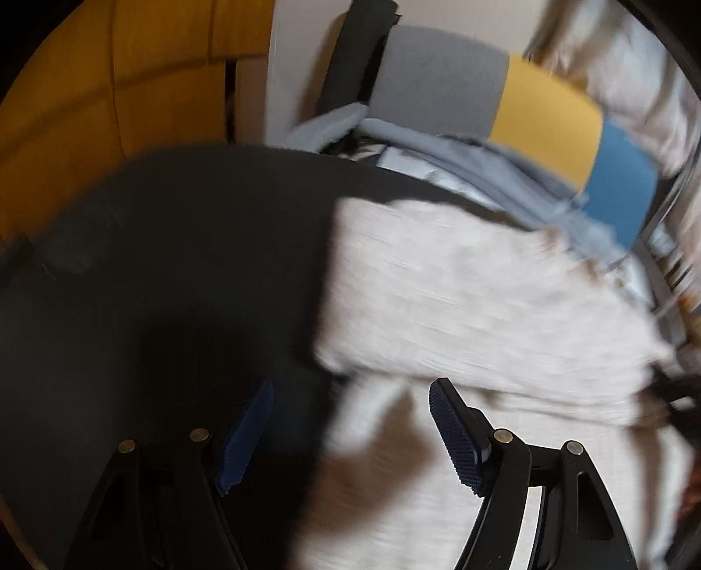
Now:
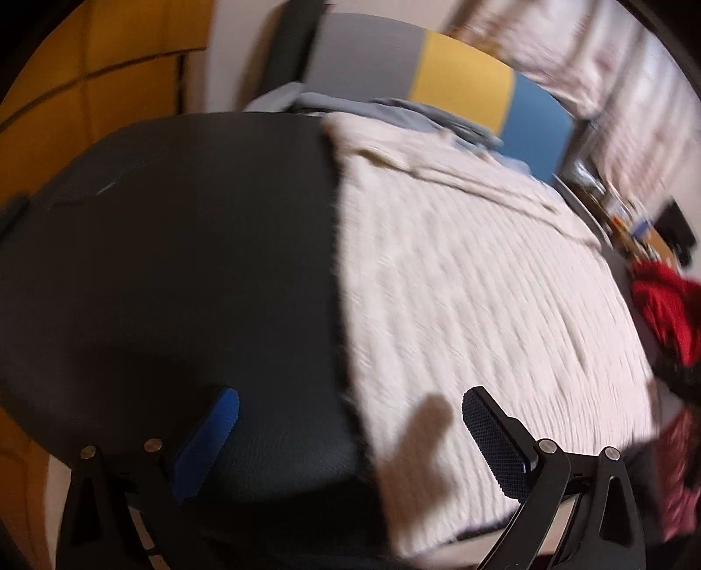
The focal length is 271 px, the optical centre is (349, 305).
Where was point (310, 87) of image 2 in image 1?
[375, 112]
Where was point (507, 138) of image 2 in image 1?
[592, 194]
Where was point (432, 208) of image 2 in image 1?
hidden
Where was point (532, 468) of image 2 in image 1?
on the gripper
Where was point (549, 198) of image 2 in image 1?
[645, 325]
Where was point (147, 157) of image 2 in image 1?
[130, 228]
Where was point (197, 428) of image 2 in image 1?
on the gripper
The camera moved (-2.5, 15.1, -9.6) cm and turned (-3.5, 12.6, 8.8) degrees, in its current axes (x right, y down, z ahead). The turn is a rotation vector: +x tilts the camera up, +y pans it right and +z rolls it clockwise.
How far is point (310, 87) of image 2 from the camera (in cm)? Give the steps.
Same point in image 1: (375, 112)
Lens distortion: too large to triangulate
Depth ≈ 74.9 cm
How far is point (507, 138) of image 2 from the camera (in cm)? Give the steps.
Same point in image 1: (592, 194)
Lens distortion: too large to triangulate
Depth ≈ 80.3 cm
